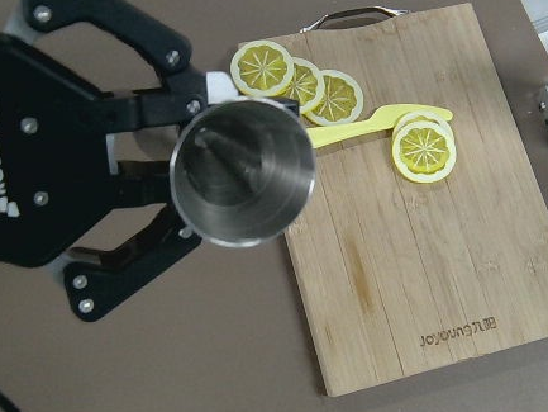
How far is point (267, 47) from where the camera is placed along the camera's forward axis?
0.547 m

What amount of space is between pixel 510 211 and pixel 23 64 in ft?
1.437

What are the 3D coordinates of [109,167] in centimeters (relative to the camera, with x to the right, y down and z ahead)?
(-6.2, -1.4, 22.6)

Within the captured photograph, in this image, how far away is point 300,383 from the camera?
0.483 metres

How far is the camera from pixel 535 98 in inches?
22.46

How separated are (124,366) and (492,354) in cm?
31.5

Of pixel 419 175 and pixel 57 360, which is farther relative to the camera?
pixel 419 175

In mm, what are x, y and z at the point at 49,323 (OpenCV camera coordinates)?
(-184, 97, 484)

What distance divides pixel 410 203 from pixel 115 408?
30.3cm

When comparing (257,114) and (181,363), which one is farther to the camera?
(181,363)

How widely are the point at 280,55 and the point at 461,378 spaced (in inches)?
12.96

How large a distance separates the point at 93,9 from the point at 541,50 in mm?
508

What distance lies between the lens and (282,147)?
224 mm

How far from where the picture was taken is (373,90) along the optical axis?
1.801 feet

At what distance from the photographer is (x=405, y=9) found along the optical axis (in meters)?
0.598

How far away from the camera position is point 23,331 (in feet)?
1.580

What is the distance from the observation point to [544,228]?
1.705 ft

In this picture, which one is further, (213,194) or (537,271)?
(537,271)

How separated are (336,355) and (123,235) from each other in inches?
8.23

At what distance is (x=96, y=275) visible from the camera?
9.43 inches

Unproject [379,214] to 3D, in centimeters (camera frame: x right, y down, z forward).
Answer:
(9.3, 0.8, 51.4)

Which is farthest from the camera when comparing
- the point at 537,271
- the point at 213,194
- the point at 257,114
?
the point at 537,271

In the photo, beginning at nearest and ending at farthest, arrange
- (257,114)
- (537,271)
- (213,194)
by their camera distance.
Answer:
1. (257,114)
2. (213,194)
3. (537,271)
